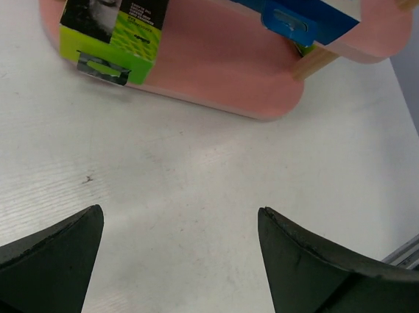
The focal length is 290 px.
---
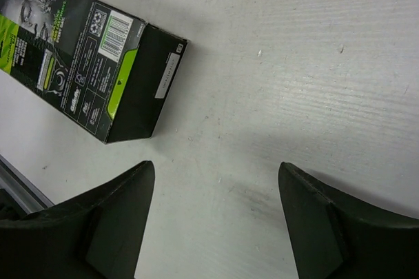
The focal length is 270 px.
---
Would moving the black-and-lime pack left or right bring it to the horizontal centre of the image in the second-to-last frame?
right
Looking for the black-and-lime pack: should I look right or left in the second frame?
left
